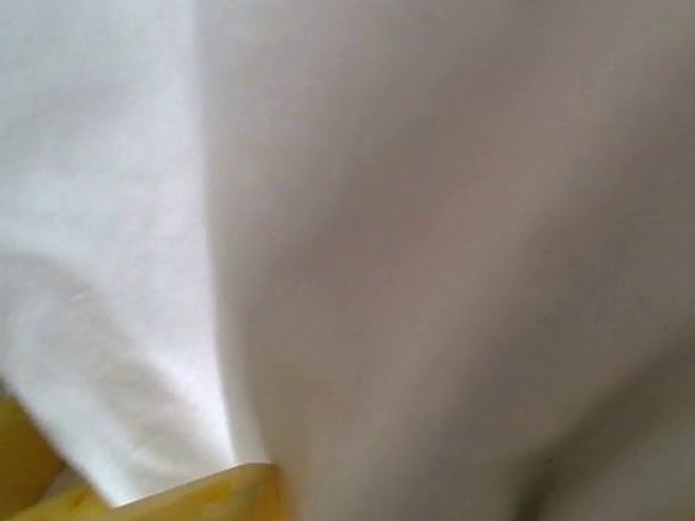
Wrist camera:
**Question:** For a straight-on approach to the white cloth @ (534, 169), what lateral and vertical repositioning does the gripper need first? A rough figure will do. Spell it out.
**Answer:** one inch right, then two inches up

